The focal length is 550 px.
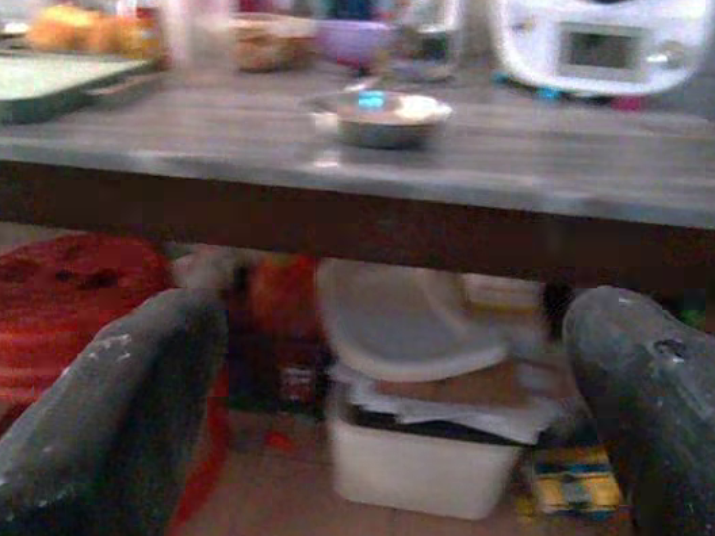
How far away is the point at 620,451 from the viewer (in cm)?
7.8

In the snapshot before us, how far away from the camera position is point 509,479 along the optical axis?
1.006 m

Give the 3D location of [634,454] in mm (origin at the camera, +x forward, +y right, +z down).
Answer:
(74, 38, 26)

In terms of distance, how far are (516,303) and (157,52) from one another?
0.720 meters

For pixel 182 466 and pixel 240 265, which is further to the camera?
pixel 240 265

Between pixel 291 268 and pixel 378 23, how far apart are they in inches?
17.77

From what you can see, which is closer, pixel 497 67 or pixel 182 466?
pixel 182 466

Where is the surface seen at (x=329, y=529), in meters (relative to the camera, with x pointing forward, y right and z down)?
(0.947, -0.049, 0.463)

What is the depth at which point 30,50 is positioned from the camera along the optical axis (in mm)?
701

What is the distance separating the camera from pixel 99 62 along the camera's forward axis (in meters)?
0.671

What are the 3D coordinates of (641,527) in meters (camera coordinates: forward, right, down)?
(0.073, 0.039, 0.036)

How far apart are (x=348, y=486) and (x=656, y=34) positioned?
846mm

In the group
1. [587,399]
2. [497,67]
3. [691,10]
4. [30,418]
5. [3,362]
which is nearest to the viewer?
[30,418]

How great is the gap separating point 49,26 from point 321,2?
42.6 centimetres

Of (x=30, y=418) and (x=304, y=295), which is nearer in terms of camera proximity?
(x=30, y=418)

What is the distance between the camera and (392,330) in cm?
93.0

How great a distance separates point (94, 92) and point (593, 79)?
0.616m

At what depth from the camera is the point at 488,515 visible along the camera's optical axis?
0.991m

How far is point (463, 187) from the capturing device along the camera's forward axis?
0.418 meters

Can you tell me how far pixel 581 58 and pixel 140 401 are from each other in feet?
2.671

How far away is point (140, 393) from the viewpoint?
67 mm

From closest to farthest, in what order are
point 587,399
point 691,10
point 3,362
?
1. point 587,399
2. point 3,362
3. point 691,10

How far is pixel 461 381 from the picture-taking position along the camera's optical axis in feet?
2.935
